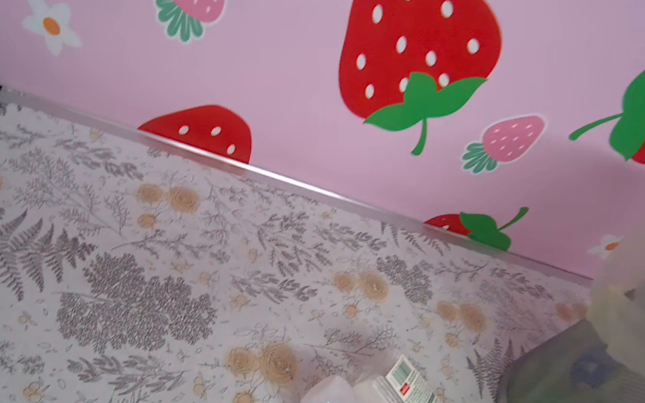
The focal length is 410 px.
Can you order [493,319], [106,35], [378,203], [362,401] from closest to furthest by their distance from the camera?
[362,401] → [106,35] → [493,319] → [378,203]

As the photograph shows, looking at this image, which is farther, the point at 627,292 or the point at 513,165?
the point at 513,165

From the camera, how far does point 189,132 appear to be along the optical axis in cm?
56.2

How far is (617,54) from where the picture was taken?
0.510 metres

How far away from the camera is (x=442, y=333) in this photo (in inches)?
20.83

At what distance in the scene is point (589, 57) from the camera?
510 millimetres

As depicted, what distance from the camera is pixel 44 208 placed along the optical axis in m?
0.411

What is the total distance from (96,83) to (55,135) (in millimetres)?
81

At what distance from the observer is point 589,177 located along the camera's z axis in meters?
0.613

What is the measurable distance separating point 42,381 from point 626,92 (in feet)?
2.195

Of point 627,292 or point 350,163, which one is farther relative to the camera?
point 350,163

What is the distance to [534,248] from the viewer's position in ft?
2.320

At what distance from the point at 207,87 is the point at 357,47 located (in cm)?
18.1

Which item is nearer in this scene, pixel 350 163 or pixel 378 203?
pixel 350 163

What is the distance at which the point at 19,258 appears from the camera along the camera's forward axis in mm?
367

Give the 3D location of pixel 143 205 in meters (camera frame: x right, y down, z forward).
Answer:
(-0.212, 0.006, 0.464)

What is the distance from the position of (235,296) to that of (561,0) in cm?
42.5

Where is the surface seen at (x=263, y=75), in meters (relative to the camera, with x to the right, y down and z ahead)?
(-0.075, -0.135, 0.514)

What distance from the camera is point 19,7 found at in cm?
44.8

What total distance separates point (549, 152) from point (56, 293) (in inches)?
23.80

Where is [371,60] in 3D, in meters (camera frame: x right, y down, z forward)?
(0.049, -0.142, 0.506)

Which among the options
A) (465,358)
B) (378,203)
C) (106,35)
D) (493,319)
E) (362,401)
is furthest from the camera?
(378,203)

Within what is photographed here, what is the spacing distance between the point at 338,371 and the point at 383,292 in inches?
5.11
